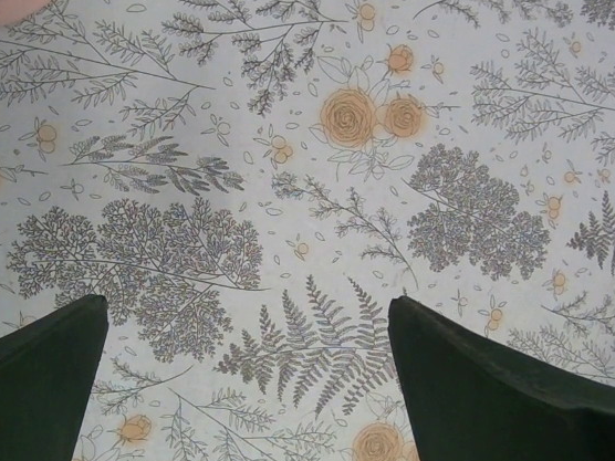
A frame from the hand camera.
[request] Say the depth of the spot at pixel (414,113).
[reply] 34.3 centimetres
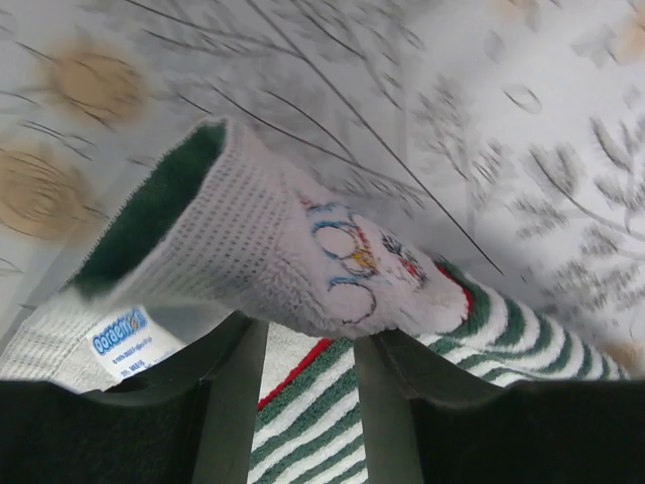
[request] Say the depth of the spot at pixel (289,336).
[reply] 15.5 centimetres
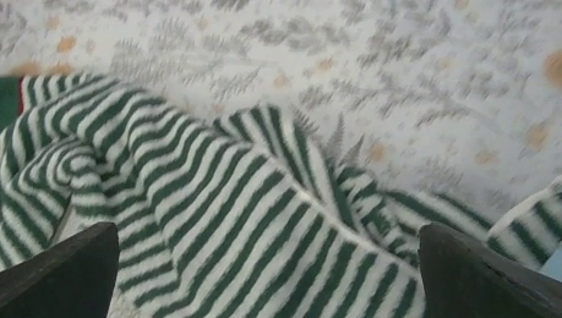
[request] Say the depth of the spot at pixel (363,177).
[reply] 36.5 centimetres
